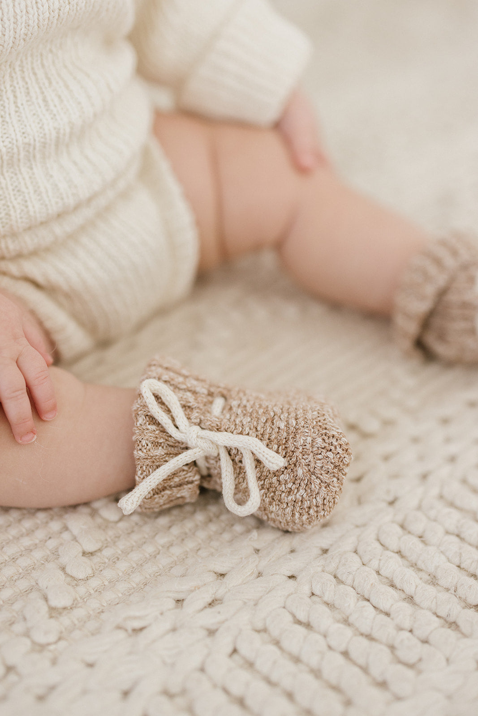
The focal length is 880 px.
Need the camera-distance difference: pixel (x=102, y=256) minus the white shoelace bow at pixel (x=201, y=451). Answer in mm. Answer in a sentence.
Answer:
In this image, pixel (x=102, y=256) is behind the white shoelace bow at pixel (x=201, y=451) by roughly 64 mm.
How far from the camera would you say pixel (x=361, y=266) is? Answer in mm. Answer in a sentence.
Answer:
The distance between the lens and pixel (x=361, y=266) is 494 mm.
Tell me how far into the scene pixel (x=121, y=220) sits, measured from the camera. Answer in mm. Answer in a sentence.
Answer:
The estimated depth of pixel (x=121, y=220) from the camera is 458 mm.
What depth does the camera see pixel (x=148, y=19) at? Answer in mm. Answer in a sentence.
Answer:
The distance between the camera and pixel (x=148, y=19) comes out to 501 mm.
